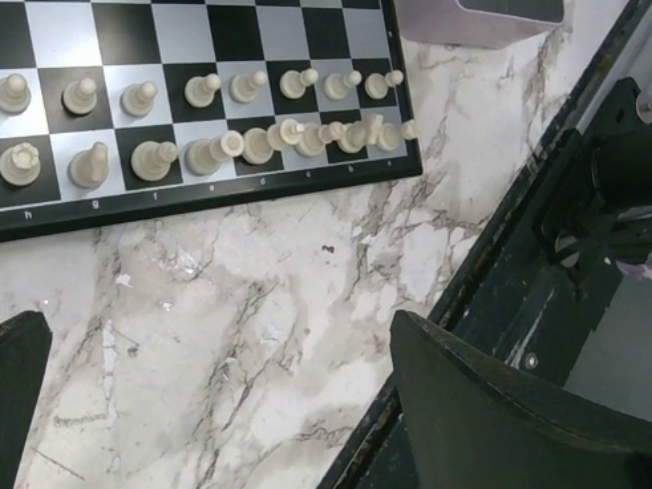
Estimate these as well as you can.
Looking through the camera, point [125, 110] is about 278 mm away.
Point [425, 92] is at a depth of 425 mm.
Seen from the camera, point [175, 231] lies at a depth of 309 mm.
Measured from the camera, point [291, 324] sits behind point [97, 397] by 71 mm.
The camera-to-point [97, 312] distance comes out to 281 mm.
